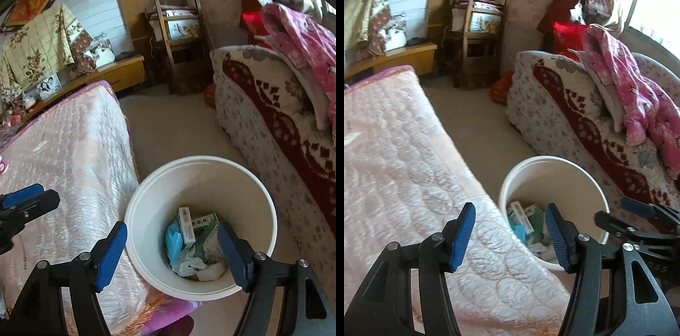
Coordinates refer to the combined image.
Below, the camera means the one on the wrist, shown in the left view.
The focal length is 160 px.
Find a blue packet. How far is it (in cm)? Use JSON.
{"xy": [174, 241], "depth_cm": 38.8}
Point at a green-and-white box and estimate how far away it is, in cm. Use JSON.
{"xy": [206, 222], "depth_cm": 44.8}
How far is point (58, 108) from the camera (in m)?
0.516
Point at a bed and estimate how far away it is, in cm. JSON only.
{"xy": [72, 165], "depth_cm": 25.2}
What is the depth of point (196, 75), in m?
1.101
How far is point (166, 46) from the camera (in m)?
0.888
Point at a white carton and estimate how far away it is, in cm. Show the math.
Pixel: (187, 227)
Edge pixels: (182, 206), (190, 247)
Span in pixels = sqrt((190 - 182)^2 + (247 - 206)^2) = 42 px
Real span ≈ 11.1 cm
Distance from the camera = focal length * real span / span in pixels = 160 * 11.1 / 42 = 42.3 cm
